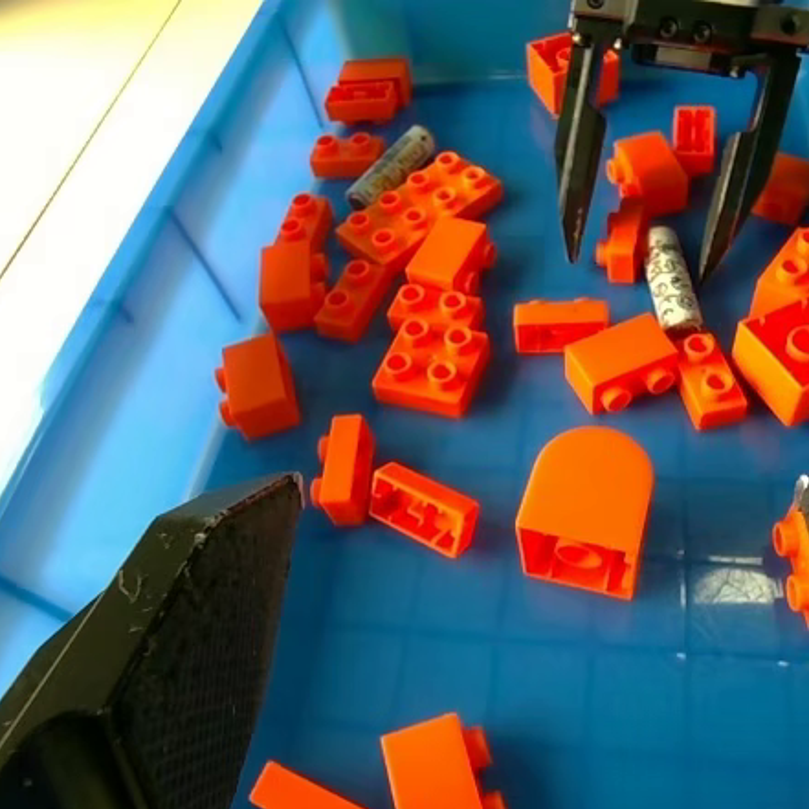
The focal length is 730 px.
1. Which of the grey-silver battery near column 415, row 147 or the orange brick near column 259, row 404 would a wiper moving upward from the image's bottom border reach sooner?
the orange brick
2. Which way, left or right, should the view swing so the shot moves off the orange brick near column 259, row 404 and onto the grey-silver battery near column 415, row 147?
right
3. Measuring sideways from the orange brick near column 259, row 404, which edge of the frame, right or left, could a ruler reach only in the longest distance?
right
